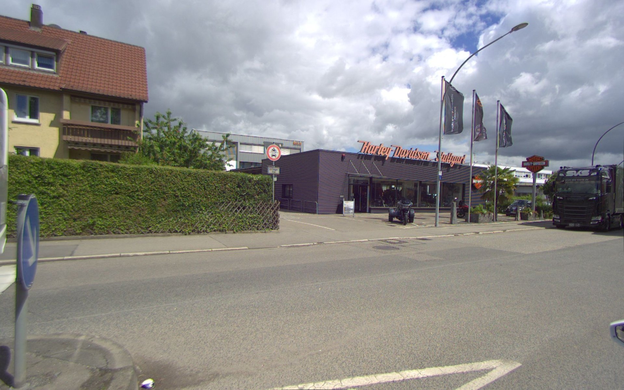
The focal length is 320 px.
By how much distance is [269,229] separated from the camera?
11.5 m

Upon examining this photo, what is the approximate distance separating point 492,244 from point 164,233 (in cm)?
1063

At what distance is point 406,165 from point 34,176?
81.0ft

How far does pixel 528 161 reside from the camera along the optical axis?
1080 inches

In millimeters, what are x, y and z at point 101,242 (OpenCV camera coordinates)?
(-5172, 1063, 7780)

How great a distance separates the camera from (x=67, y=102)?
720 inches

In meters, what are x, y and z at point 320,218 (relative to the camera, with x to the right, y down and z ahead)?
(0.34, 1.09, 17.36)

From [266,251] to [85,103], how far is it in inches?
689

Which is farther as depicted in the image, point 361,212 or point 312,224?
point 361,212

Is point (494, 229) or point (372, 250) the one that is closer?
point (372, 250)

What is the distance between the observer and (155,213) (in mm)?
9569

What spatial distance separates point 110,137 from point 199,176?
11533 mm

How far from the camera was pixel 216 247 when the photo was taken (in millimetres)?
8262

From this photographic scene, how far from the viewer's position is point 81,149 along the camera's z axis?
18791mm

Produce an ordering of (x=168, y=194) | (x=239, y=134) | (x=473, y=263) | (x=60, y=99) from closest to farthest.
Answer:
1. (x=473, y=263)
2. (x=168, y=194)
3. (x=60, y=99)
4. (x=239, y=134)

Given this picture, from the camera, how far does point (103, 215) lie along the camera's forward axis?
8922 millimetres

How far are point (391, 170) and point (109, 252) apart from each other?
21.8m

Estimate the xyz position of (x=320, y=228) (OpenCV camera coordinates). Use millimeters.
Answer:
(232, 1215, 12790)

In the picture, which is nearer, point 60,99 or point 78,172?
point 78,172

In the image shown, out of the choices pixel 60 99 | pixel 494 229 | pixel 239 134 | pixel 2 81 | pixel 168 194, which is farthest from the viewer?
pixel 239 134

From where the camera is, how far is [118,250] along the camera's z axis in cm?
735

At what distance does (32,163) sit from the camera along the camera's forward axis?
5261 mm

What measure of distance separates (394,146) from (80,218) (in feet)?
71.2
